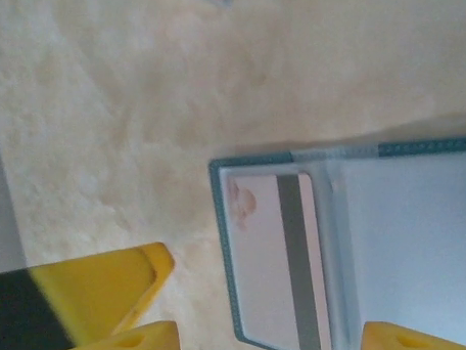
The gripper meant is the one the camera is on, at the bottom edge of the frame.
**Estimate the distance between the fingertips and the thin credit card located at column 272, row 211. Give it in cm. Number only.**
9.9

